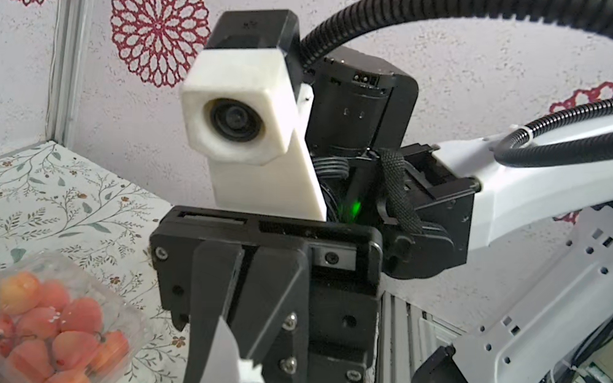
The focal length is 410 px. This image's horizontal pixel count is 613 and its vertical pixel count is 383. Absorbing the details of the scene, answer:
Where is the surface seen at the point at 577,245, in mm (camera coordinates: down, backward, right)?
(41, -381, 222)

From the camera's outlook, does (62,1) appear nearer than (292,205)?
No

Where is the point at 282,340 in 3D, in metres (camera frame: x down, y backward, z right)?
(0.046, -0.137, -0.009)

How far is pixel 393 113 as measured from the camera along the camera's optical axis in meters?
0.219

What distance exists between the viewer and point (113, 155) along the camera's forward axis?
0.820 meters

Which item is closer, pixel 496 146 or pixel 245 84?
pixel 245 84

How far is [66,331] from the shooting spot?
0.393 m

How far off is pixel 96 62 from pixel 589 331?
82.7cm

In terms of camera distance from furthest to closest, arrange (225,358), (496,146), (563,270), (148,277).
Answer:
(148,277) > (563,270) > (496,146) > (225,358)

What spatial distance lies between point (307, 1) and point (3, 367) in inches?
23.38

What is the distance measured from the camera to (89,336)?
39.6 centimetres

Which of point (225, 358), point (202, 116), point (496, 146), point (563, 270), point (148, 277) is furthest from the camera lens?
point (148, 277)

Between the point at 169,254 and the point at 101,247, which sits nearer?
the point at 169,254

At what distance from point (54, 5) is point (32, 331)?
0.584 m

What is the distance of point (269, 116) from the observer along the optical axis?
12.3 cm

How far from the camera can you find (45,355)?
0.366 meters

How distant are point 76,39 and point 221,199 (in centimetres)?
74.0

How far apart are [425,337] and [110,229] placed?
0.544 metres

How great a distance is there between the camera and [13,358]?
35.8 centimetres

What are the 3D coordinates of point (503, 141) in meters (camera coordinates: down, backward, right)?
(-0.031, -0.281, 0.122)

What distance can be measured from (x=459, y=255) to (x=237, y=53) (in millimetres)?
189

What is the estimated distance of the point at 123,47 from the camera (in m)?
0.737

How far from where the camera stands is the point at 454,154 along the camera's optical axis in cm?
27.0
